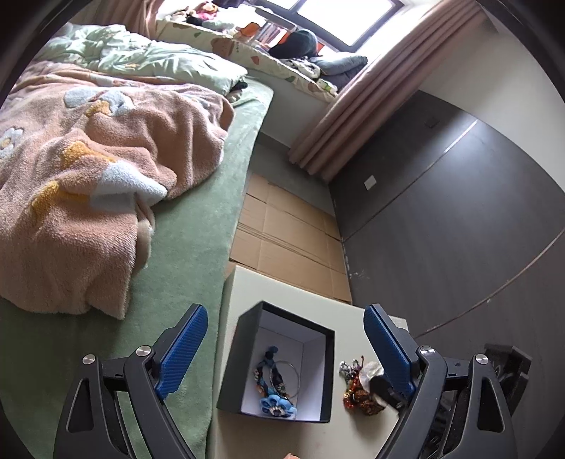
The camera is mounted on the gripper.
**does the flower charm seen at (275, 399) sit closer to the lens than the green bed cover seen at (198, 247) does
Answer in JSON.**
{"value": true}

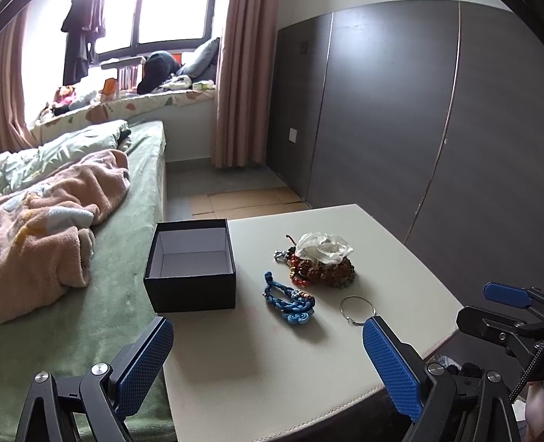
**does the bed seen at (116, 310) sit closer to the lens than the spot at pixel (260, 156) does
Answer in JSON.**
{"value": true}

